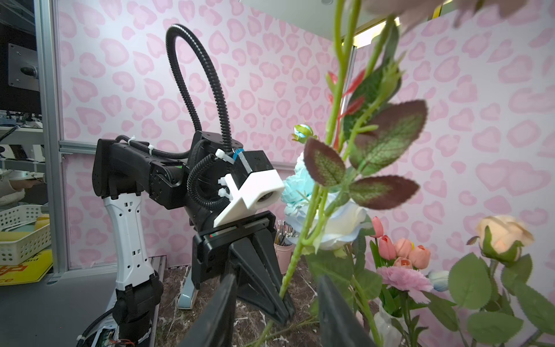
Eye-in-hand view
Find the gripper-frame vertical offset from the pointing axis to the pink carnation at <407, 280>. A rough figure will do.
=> down: 6 in
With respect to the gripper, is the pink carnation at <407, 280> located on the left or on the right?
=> right
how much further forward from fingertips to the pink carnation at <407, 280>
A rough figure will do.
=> 5 in
